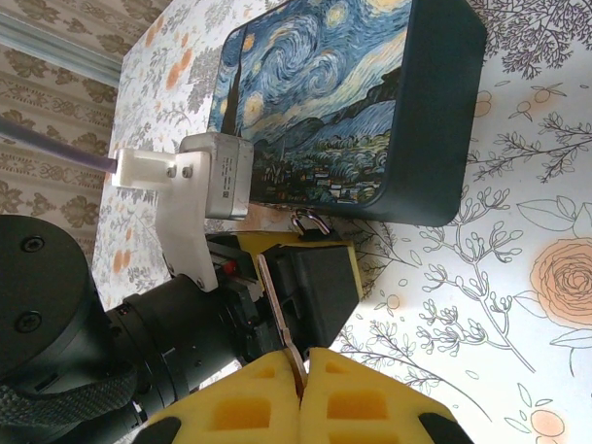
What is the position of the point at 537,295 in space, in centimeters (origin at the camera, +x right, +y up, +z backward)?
(11.4, -3.5, -17.9)

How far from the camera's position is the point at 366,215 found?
7.83 inches

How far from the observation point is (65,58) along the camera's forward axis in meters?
0.77

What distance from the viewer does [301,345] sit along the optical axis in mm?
206

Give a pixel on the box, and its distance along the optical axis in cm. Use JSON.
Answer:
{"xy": [368, 100], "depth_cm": 17.6}

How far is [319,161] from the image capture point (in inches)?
7.67

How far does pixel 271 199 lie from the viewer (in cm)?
22.0

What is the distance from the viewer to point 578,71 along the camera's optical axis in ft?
0.60

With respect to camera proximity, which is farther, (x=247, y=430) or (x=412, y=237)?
(x=412, y=237)

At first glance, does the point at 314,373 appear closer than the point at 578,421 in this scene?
Yes

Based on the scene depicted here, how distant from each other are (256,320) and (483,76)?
0.18m

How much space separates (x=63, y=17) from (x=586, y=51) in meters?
0.83

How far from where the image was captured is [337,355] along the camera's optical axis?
8.7 centimetres

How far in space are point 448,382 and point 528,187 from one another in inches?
4.31

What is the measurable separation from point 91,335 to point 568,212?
203mm

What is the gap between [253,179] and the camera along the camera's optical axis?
236 millimetres

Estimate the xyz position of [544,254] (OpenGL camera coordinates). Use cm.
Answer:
(11.8, -1.5, -17.9)

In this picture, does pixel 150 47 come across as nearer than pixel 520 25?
No
